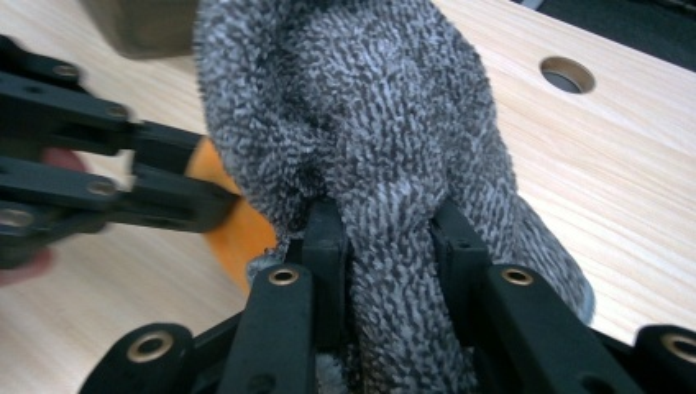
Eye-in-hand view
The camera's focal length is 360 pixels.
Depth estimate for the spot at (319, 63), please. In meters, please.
0.079 meters
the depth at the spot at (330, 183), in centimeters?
8.4 centimeters
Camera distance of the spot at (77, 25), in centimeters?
29.5 centimeters
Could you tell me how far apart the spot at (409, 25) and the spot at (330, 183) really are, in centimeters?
4.2 centimeters
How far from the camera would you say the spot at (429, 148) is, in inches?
3.1 inches
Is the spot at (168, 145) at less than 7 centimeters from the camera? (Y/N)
N
